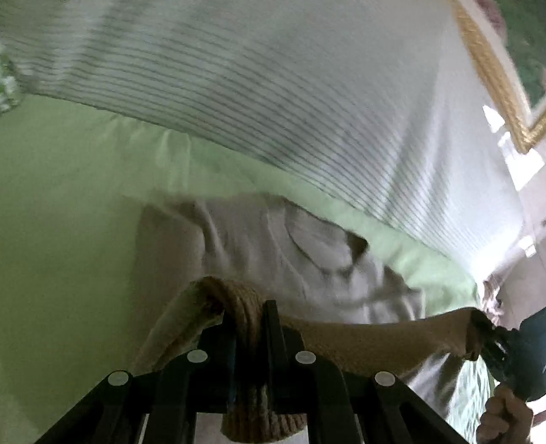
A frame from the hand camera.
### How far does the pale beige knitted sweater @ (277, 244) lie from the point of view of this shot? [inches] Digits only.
11.6

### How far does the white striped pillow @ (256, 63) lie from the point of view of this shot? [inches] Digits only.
9.5

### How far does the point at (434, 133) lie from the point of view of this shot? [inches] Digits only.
12.4

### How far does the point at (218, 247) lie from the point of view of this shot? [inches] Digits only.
10.3

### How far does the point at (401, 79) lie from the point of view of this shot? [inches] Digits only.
9.9

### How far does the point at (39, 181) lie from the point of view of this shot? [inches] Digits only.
7.4

